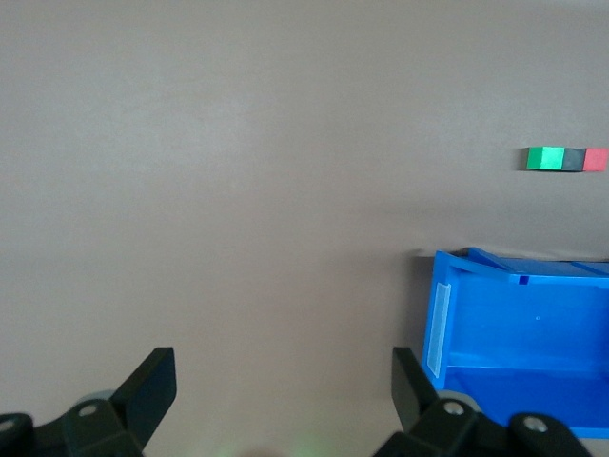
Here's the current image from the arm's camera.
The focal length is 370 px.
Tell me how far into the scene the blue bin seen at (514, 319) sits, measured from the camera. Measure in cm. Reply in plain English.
The range from the camera to the blue bin seen at (514, 319) is 66 centimetres.
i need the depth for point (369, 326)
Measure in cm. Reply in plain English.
Relative to the camera, point (369, 326) sits at a depth of 66 centimetres.
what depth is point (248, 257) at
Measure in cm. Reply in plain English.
Looking through the camera, point (248, 257) is about 63 centimetres away.
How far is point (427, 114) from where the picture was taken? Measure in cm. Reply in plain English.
The distance between the lens and point (427, 114) is 59 centimetres.
